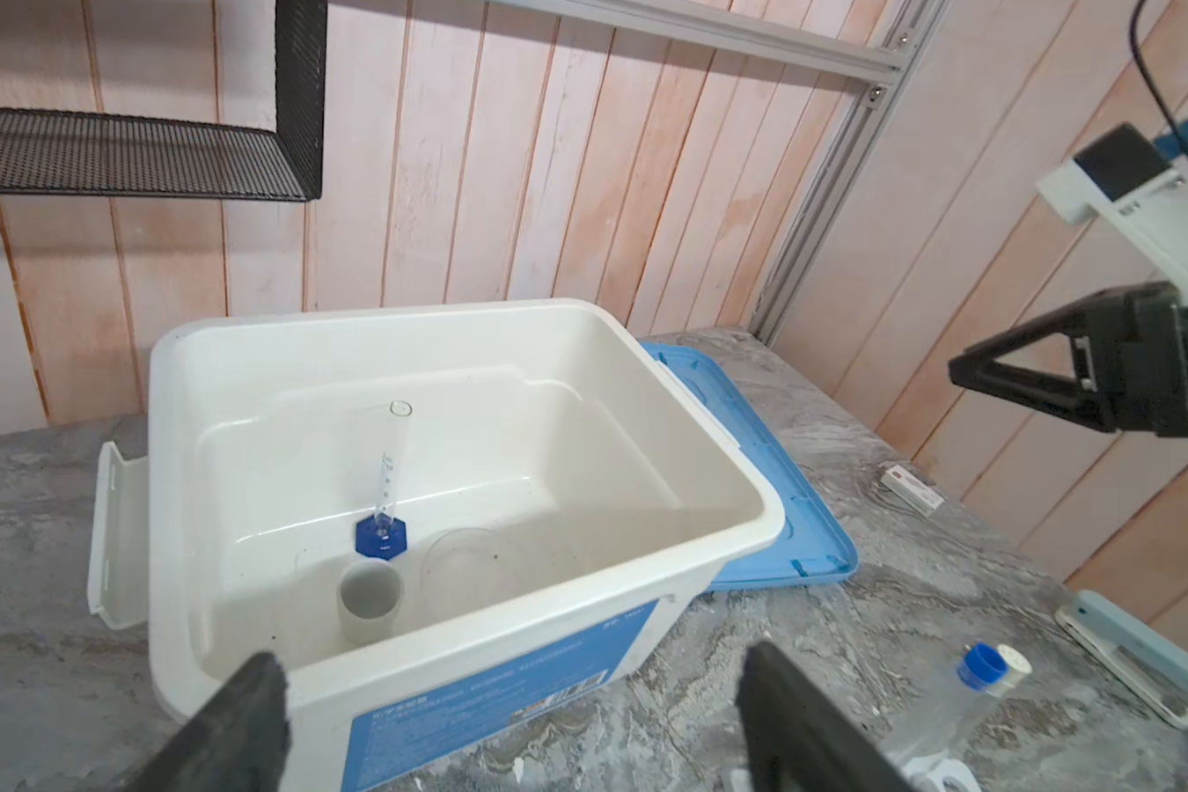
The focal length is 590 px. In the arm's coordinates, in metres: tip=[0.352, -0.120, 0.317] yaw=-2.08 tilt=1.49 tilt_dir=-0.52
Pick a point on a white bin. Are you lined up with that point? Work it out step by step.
White bin: at (583, 495)
Going straight down, the gripper lands: below the picture
Offset right in the picture ≈ 0.118 m
Offset up in the picture ≈ 0.313 m
Picture right, in the arm's axes = (cos(yaw), sin(yaw)) = (cos(-2.08), sin(-2.08)) = (-0.487, -0.873)
Picture up, in the arm's axes = (-sin(yaw), cos(yaw)) = (0.873, -0.487)
Move = offset right * picture right + offset up * picture up = 0.118 * (-0.487, -0.873) + 0.313 * (0.873, -0.487) = (0.216, -0.255) m
Goal = tip + move = (0.352, -0.120) + (0.216, -0.255) = (0.568, -0.375) m
Length of the move = sqrt(0.216^2 + (-0.255)^2) = 0.334 m
Lined up (within 0.02 m)? 0.334 >= 0.02, so no
